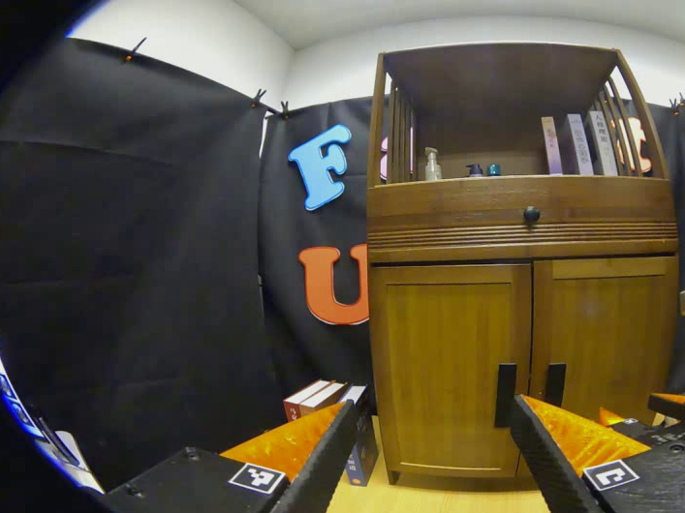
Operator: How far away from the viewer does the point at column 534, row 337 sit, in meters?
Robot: 0.413
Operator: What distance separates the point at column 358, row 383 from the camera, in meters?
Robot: 1.039
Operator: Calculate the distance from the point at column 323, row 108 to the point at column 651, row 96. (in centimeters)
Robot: 148.8
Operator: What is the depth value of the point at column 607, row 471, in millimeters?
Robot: 44
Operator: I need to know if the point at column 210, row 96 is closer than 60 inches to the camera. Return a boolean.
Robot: True
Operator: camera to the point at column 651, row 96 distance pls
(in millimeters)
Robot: 670
